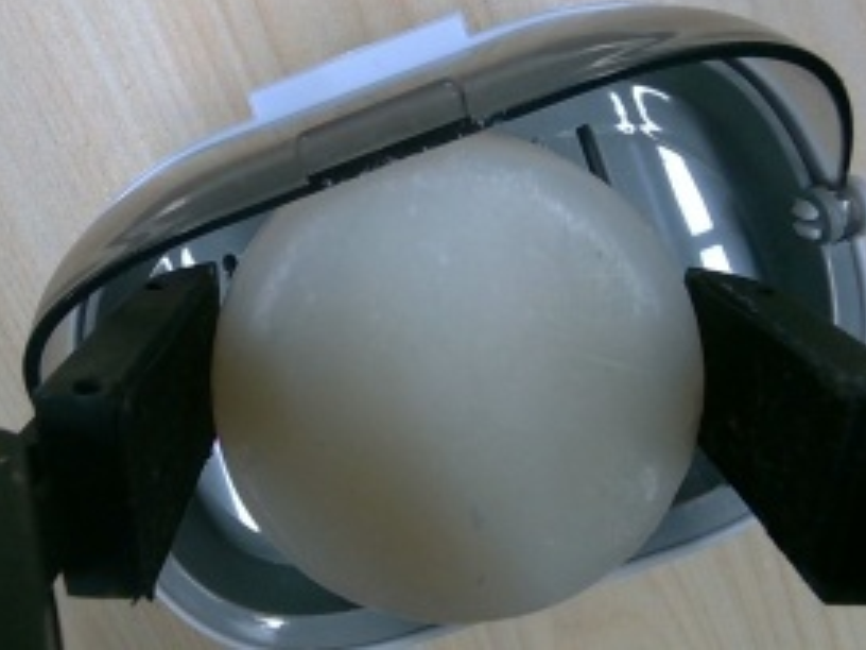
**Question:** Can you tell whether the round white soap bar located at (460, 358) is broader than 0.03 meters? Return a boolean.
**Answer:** True

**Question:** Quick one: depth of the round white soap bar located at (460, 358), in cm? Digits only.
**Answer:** 7.7

